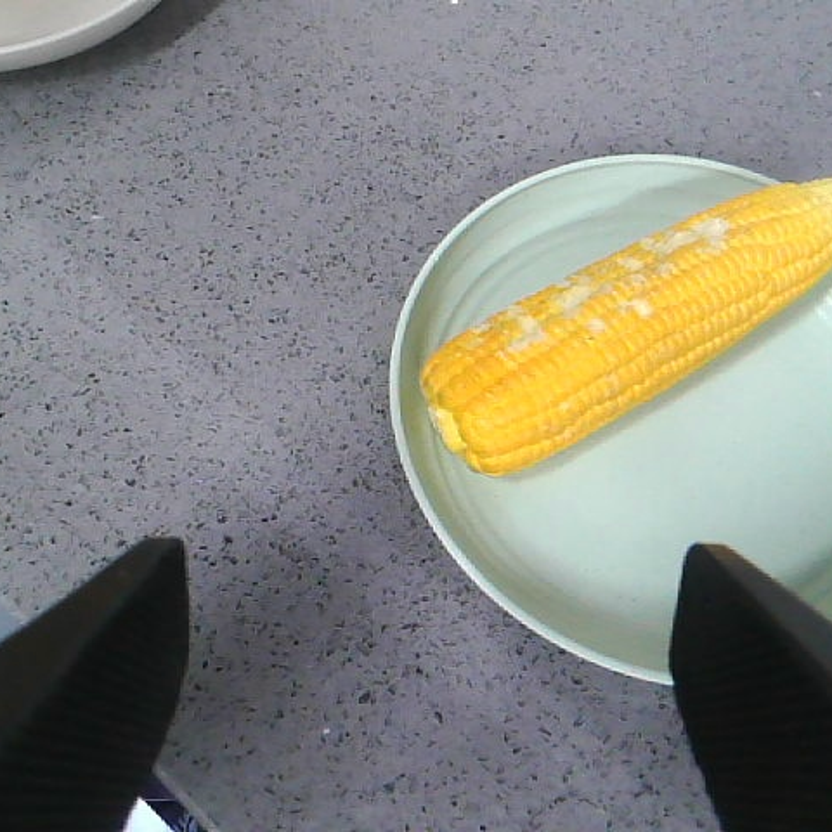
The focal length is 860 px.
Q1. With the gripper at the image centre, which of its sides is less likely to bump the cob, left or right?
A1. left

Q2. The cob lands on which side, left or right, if the image is flipped side-to-side?
A2. left

Q3. To lose sight of the plate @ (817, 451) as quickly as possible by panning, which way should the camera go, left or right?
A3. left

